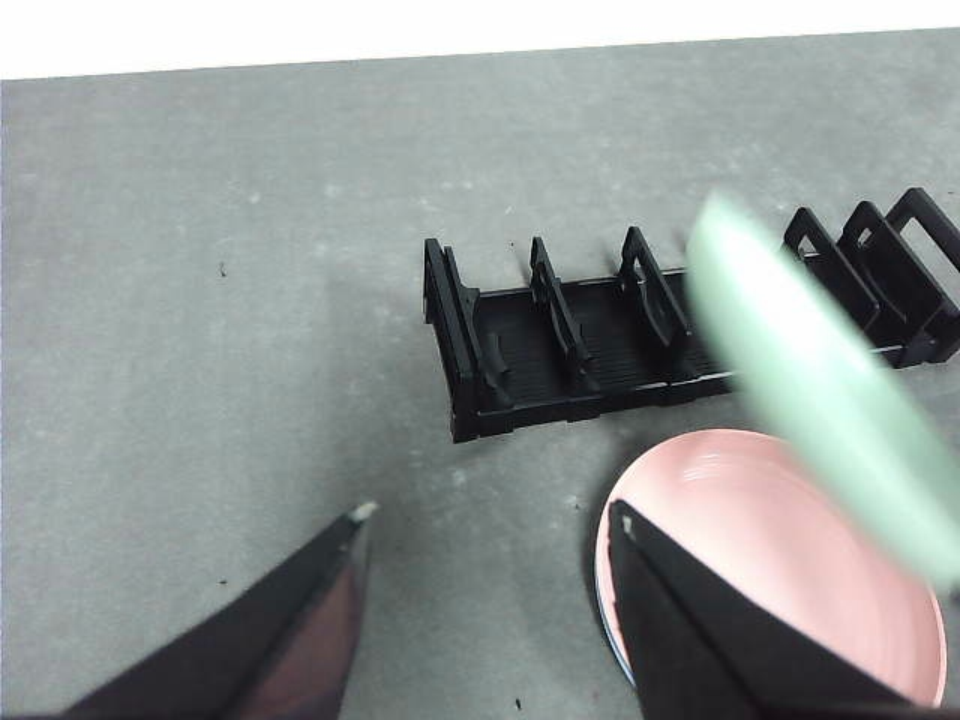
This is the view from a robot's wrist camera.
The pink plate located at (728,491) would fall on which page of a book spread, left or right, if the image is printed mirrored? left
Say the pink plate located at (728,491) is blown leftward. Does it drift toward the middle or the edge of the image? the middle
